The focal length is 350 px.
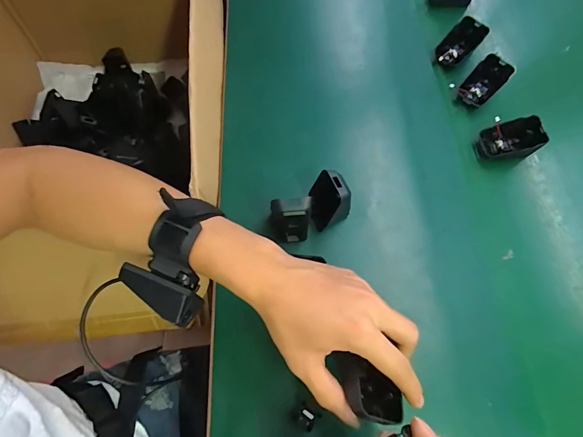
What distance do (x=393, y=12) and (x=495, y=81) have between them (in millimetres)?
198

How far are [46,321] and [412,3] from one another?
26.83 inches

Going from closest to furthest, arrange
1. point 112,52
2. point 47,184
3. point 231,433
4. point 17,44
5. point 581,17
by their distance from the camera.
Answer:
point 47,184, point 231,433, point 17,44, point 112,52, point 581,17

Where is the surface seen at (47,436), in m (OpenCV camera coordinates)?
(-0.217, 0.195, 0.311)

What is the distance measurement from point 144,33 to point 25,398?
73.2 centimetres

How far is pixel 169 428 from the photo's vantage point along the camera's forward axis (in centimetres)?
40.0

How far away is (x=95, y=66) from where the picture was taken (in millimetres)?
786

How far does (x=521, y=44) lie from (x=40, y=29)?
1519mm

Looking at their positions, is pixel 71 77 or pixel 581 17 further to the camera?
pixel 581 17

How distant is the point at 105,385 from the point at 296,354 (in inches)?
12.23

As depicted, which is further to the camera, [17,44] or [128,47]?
[128,47]

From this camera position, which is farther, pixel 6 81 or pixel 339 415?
pixel 6 81

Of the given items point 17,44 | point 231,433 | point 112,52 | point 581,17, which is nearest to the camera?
point 231,433

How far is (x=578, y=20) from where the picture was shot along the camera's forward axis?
3.622 feet

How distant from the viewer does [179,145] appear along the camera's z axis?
0.67 m

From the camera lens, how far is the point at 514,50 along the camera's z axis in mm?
1318

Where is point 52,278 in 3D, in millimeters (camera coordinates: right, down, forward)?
(-250, 63, 365)

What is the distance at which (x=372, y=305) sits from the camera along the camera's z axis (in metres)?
0.25

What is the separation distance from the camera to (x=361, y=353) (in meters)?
0.24

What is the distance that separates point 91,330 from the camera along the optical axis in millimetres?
413

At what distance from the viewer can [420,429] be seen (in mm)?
225

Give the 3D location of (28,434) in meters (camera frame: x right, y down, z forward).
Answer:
(-0.222, 0.182, 0.295)

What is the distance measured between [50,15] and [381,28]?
2.102 feet
